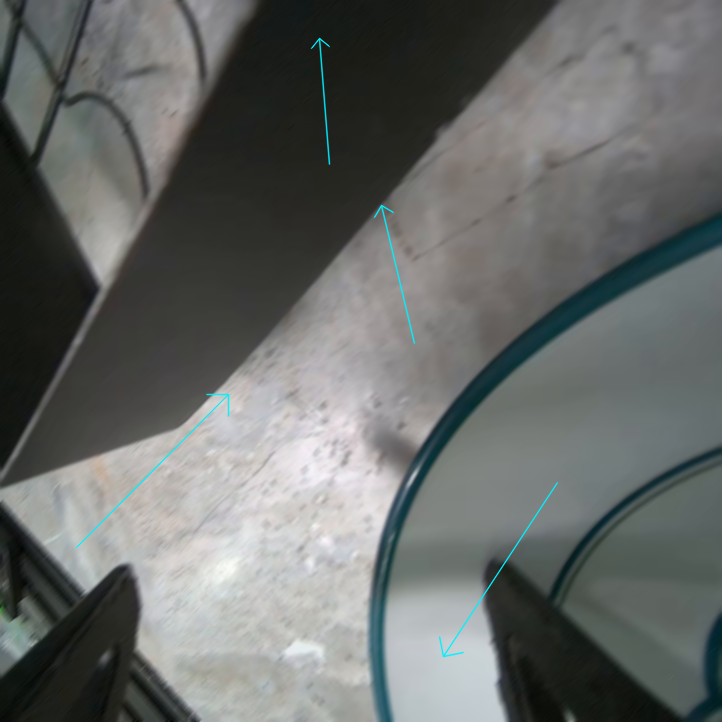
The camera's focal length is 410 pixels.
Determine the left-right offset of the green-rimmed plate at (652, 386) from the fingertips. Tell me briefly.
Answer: Should be 6.8 centimetres to the right.
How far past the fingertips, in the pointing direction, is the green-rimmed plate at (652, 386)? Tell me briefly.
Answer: 0.5 centimetres along the approach axis.
